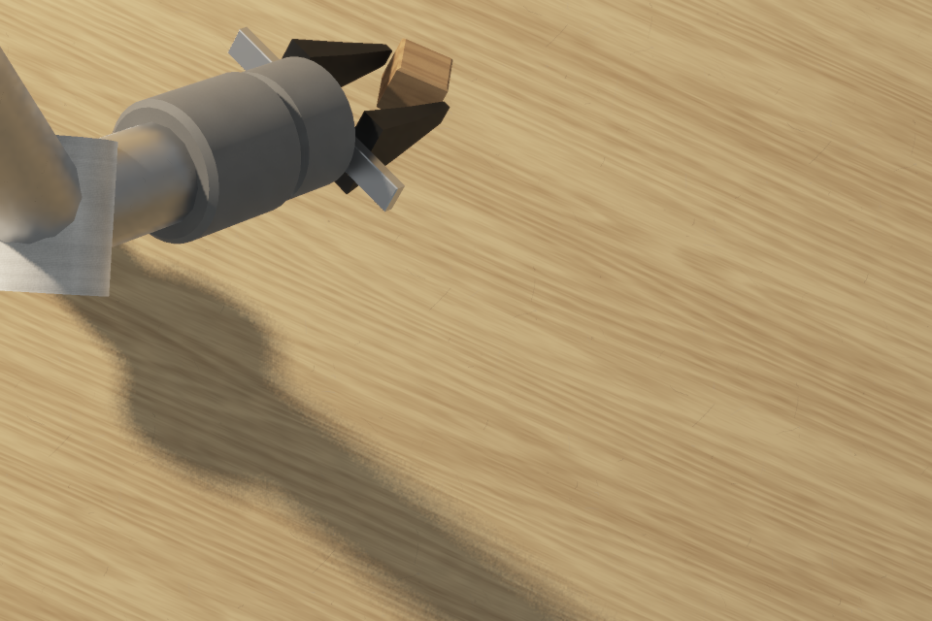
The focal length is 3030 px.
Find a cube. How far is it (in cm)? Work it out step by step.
Position in the image: (414, 77)
Opposite edges: (384, 70), (445, 96)
Span in the image = √((445 − 384)² + (96 − 70)²) = 66 px
Actual span ≈ 3.2 cm
Distance from the camera = focal length × actual span ÷ span in the image = 3030 × 3.2 ÷ 66 = 146.9 cm
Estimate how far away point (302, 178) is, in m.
1.338
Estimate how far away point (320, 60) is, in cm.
138.5
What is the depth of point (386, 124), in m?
1.366
